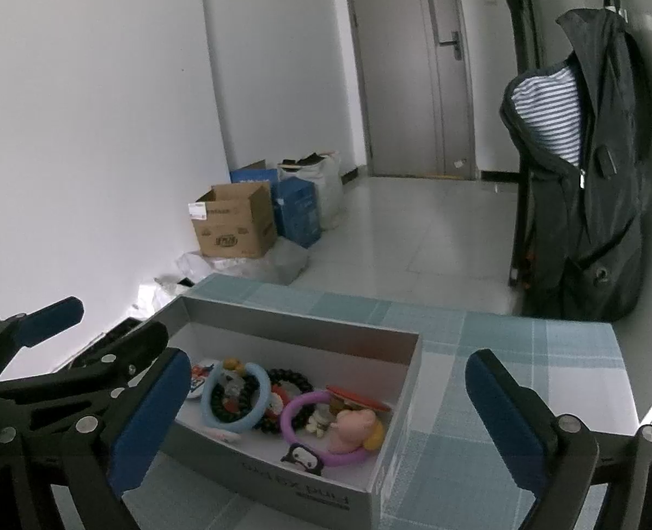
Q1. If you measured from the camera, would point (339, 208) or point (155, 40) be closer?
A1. point (155, 40)

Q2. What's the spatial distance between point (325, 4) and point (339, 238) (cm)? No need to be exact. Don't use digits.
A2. one hundred seventy-one centimetres

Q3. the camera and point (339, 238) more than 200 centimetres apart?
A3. no

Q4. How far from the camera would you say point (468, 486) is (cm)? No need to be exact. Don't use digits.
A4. fourteen centimetres

